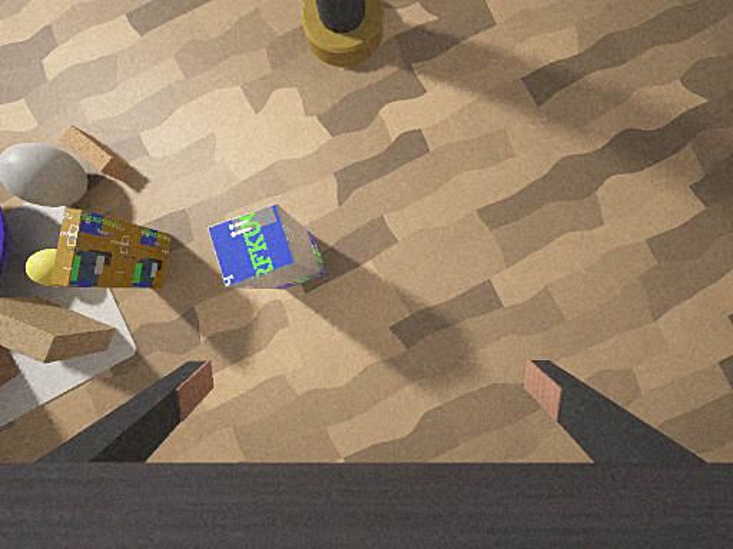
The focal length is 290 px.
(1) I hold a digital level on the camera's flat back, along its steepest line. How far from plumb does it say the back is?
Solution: About 86 deg
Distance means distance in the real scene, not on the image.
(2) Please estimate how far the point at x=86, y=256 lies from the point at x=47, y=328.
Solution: About 3.9 in
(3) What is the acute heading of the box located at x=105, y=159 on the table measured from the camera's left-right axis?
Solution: About 38 deg
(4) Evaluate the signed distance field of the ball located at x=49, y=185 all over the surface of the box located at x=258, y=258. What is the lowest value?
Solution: About 8.2 in
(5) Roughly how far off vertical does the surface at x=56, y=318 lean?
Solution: About 0 deg
